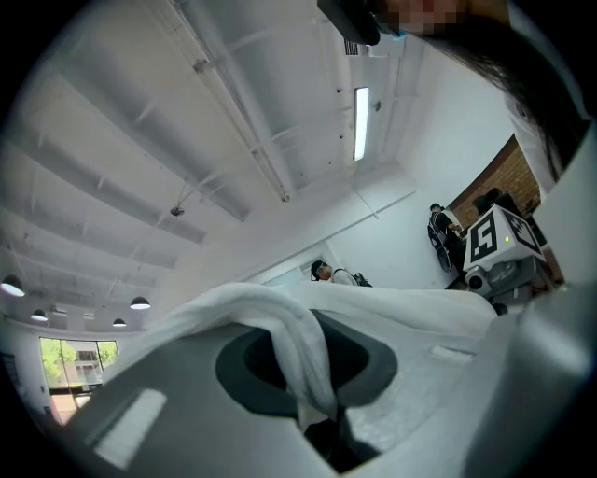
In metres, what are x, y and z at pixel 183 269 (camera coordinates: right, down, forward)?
(-3.403, 0.859, 3.402)

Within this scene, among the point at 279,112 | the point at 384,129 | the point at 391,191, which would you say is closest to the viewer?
the point at 279,112

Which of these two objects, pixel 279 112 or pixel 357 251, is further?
pixel 357 251

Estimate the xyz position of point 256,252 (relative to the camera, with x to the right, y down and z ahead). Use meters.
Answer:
(-0.977, 0.281, 3.081)

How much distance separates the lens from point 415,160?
2310 millimetres

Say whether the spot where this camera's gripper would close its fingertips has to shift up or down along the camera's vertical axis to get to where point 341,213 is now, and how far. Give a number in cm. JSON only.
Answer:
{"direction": "up", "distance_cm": 61.5}

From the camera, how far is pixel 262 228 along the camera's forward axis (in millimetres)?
3202

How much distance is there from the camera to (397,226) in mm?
2566

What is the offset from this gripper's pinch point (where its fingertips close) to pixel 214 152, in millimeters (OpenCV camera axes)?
(-1352, -1431, 1700)

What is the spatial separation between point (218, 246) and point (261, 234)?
1254 millimetres

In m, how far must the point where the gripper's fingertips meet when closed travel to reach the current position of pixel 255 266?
3.088

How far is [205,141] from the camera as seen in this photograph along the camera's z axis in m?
1.592

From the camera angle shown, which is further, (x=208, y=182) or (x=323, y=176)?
(x=323, y=176)

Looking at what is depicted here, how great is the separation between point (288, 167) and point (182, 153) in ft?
6.109

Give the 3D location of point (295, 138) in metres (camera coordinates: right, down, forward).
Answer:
(-0.073, -1.708, 2.072)

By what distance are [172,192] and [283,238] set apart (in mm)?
2362

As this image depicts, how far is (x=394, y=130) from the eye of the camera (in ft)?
7.098

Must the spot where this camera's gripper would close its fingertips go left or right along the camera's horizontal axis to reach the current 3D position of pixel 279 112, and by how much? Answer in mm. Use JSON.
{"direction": "left", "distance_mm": 299}

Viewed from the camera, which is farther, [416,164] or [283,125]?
[416,164]

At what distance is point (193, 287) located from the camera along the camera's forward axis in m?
3.188

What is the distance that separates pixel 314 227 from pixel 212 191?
2142 millimetres

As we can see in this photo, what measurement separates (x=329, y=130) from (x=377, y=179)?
5.176ft

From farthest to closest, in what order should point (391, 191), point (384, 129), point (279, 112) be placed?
1. point (391, 191)
2. point (384, 129)
3. point (279, 112)

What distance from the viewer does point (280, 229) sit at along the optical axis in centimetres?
309.5

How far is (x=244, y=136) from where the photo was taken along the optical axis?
170.0cm

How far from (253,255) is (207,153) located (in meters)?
2.179

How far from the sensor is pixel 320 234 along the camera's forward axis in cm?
285.0
